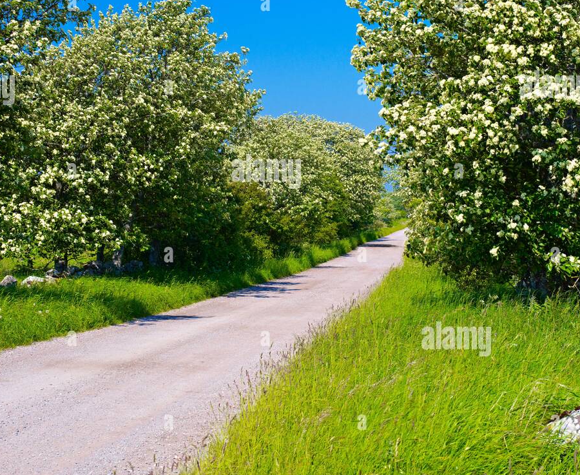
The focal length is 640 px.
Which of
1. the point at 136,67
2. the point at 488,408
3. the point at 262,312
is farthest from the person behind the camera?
the point at 136,67

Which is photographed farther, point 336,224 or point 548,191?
point 336,224

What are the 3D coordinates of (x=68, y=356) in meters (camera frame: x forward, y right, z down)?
(13.60, -4.72, 2.53)

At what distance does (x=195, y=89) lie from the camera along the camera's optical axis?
28.8 m

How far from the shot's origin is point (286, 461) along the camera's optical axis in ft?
22.3

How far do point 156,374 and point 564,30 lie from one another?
37.7 ft

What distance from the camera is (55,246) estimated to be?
20403 mm

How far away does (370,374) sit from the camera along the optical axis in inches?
386

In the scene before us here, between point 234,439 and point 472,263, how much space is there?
11.9 m

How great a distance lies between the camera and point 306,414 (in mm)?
8197

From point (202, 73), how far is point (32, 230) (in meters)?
13.2

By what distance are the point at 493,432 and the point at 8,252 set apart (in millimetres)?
13966

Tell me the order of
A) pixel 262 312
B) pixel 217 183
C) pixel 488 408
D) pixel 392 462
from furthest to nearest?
pixel 217 183 → pixel 262 312 → pixel 488 408 → pixel 392 462

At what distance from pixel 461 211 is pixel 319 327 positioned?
14.2 ft

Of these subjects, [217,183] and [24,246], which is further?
[217,183]

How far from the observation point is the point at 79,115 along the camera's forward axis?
22.3m

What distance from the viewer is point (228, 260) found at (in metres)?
30.8

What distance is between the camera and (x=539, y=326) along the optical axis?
523 inches

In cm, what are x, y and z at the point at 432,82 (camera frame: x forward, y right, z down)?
(1698, 380, -414)

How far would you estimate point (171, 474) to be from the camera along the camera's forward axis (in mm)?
7179

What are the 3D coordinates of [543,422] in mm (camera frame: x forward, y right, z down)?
(8589, 3290, 2395)

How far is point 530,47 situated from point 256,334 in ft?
30.9

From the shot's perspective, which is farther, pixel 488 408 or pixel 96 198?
pixel 96 198
